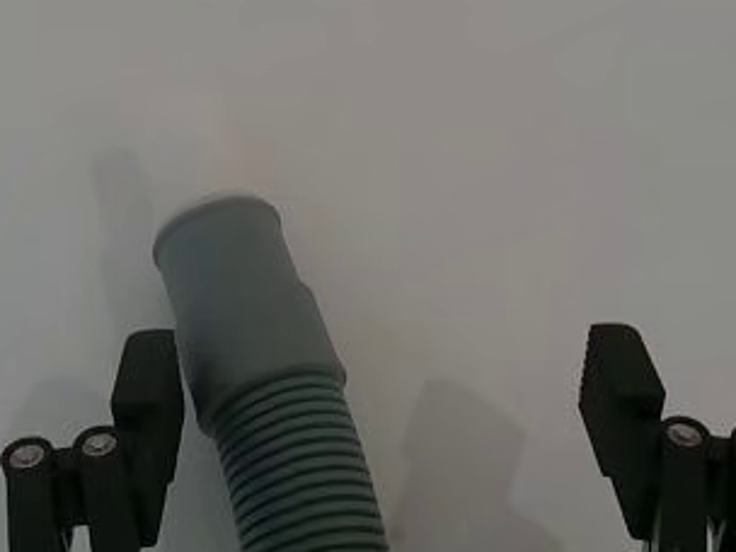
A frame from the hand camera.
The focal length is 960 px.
**Question:** Quick one: depth of the point at column 526, row 424?
**Answer:** Roughly 18.5 centimetres.

**Question:** What's the range from the camera to the point at column 328, row 180?
**Answer:** The point at column 328, row 180 sits about 20.4 centimetres away.

**Question:** I want to know how far the point at column 548, row 303 is from the camera.
**Answer:** 20.0 centimetres, roughly.

